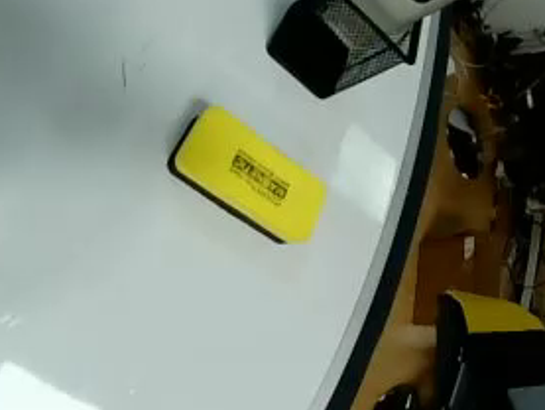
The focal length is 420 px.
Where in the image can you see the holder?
[341, 42]

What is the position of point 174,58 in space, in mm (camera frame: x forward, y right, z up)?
(277, -69, 104)

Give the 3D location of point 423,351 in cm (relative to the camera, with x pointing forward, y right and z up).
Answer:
(162.8, 65.7, -64.5)

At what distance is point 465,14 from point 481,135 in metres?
0.769

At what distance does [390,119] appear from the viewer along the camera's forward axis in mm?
402

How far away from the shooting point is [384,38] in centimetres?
26.3

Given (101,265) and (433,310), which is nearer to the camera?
(101,265)

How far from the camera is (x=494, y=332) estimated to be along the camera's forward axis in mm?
78

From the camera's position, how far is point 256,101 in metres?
0.313

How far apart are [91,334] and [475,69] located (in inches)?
98.99

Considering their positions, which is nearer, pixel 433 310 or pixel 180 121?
pixel 180 121

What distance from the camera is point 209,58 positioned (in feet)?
0.962

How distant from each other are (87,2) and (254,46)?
138 mm

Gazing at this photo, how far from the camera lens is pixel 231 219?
28.9 centimetres

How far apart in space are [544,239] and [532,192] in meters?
0.297

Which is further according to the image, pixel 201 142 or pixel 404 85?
pixel 404 85

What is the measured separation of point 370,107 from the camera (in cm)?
38.7

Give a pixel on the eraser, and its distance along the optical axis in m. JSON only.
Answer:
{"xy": [246, 174], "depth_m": 0.273}

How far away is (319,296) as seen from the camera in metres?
0.326
